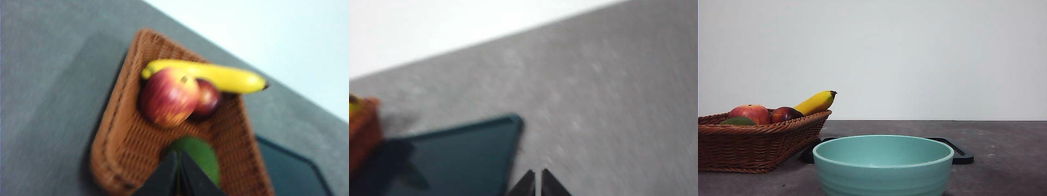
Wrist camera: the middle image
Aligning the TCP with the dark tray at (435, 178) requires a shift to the left.
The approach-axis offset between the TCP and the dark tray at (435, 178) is 20.5 centimetres.
